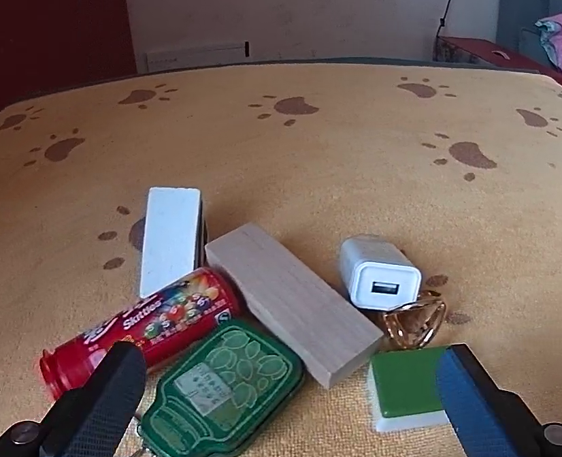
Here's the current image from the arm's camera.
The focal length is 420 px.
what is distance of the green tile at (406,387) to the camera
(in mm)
148 millimetres
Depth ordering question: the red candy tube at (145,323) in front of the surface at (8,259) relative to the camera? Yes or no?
yes
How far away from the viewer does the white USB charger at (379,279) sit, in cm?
17.4 centimetres
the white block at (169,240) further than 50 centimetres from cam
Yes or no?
no
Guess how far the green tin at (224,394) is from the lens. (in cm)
14.9 centimetres
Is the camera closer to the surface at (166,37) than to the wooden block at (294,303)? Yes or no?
no
